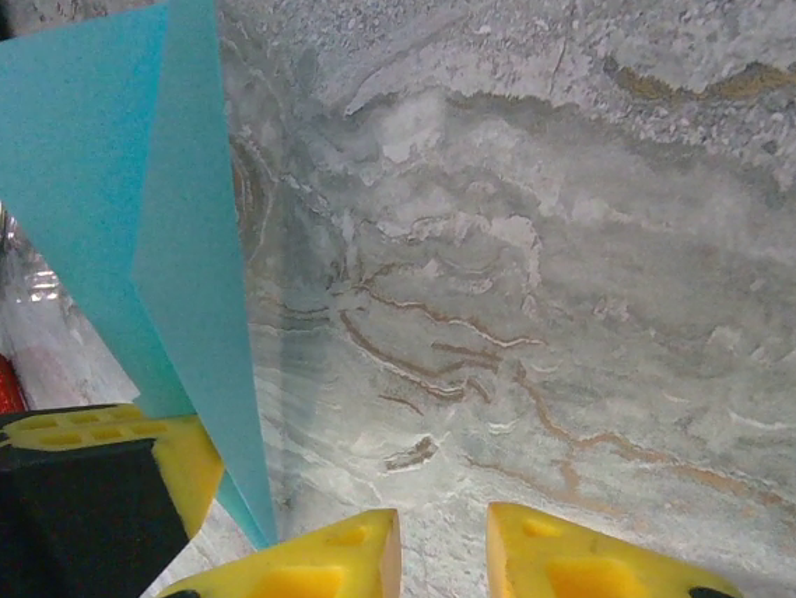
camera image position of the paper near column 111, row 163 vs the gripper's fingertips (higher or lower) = higher
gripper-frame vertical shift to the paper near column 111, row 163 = 0.047 metres up
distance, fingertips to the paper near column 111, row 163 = 0.143 metres
